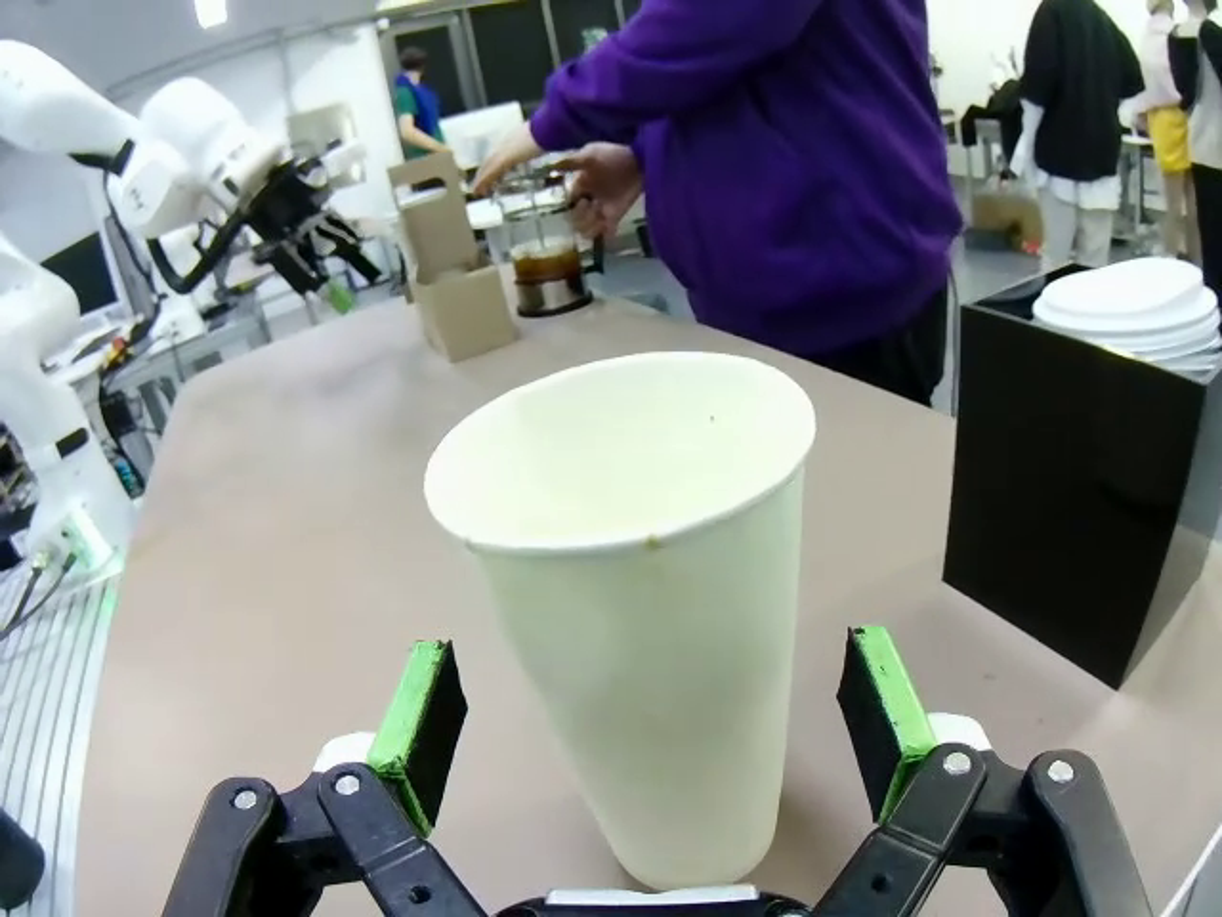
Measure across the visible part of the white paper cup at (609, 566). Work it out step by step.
True size ≈ 12.3 cm
Edge pixels: (588, 798), (629, 357)
Size in the image = √((629 − 588)² + (798 − 357)²) = 443 px
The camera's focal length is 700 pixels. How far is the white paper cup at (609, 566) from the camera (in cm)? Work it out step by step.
Distance = focal length × true size ÷ size in the image = 700 × 12.3 ÷ 443 = 19.4 cm
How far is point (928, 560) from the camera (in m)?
0.335
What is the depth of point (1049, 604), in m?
0.258
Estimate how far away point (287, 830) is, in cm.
8.4
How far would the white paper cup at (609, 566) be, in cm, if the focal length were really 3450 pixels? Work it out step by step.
Distance = focal length × true size ÷ size in the image = 3450 × 12.3 ÷ 443 = 95.8 cm
